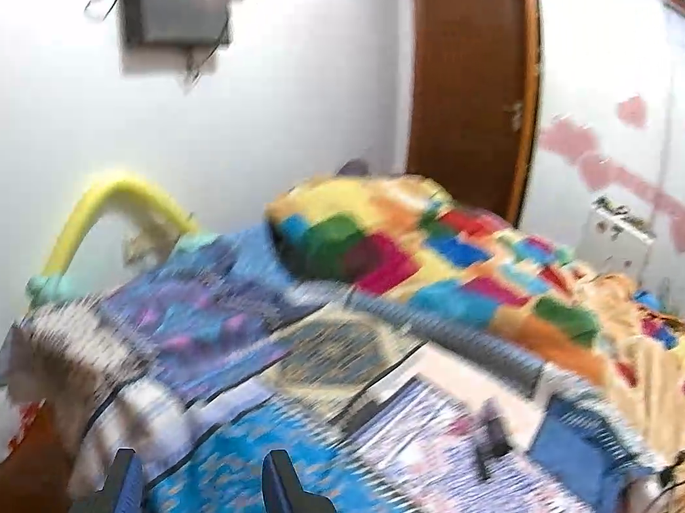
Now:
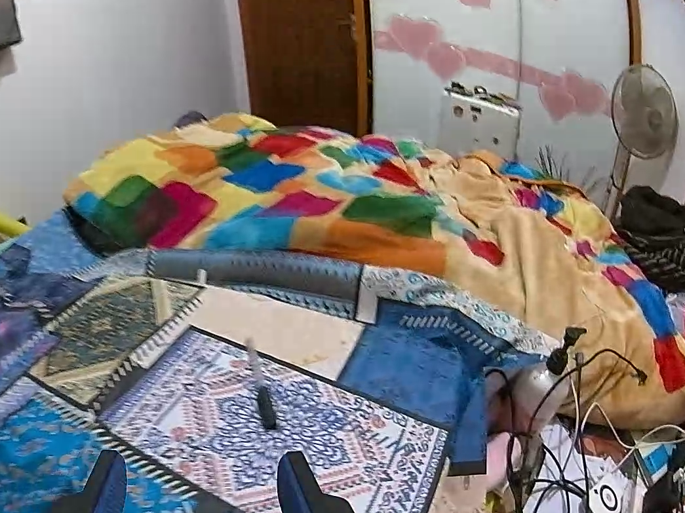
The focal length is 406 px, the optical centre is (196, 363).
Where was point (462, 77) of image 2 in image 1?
[608, 193]
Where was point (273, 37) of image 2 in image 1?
[440, 106]
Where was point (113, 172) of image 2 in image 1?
[323, 205]
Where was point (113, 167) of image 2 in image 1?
[322, 200]
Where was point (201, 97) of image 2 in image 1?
[365, 148]
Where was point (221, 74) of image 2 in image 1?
[386, 130]
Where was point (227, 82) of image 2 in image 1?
[390, 139]
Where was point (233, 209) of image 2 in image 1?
[434, 277]
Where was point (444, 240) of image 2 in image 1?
[603, 356]
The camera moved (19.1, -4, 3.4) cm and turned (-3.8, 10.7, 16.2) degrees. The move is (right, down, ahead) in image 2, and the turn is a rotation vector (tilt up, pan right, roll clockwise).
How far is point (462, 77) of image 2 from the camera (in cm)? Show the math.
In image 1: (608, 193)
Lens distortion: too large to triangulate
Depth by eye ≈ 119.1 cm
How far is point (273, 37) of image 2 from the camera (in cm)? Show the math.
In image 1: (440, 106)
Lens distortion: too large to triangulate
Depth by eye ≈ 196.9 cm
